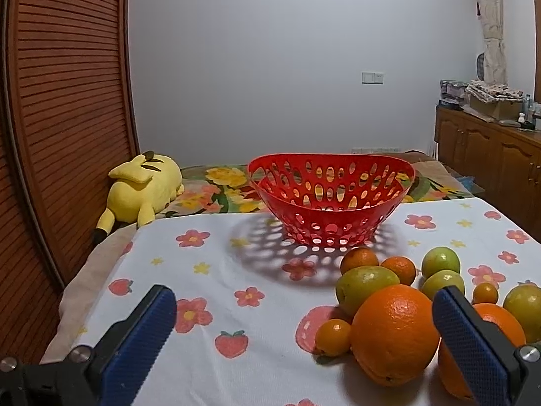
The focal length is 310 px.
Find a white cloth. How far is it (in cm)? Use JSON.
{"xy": [218, 267], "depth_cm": 39.4}
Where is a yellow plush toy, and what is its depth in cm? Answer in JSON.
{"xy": [142, 187], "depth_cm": 95.4}
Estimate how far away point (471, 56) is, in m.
2.149
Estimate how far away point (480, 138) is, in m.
1.808
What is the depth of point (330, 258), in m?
0.417
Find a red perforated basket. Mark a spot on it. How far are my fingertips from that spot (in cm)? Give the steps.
Where the fingertips would meet: at (304, 279), depth: about 13.1 cm
Red perforated basket: at (328, 198), depth: about 55.4 cm
Ahead = object depth - fingertip depth = 55.4 - 13.1 = 42.3 cm
Right of the fingertips: about 4.2 cm
Down from the fingertips: about -3.8 cm
Distance = sqrt(ahead^2 + right^2 + down^2) = sqrt(42.3^2 + 4.2^2 + (-3.8)^2) = 42.7 cm
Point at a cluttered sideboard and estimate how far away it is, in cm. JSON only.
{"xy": [532, 162], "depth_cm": 133.9}
